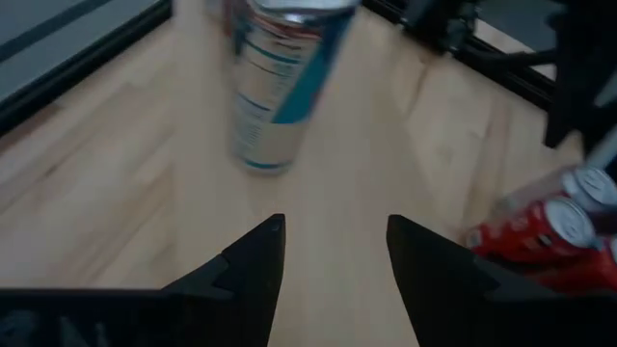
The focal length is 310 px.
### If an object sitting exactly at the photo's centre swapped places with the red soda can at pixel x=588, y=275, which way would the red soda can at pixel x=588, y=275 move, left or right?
Left

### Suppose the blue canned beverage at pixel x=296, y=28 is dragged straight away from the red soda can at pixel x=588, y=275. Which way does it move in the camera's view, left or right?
Left

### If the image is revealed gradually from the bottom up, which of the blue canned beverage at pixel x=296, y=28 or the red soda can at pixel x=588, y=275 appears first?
The red soda can

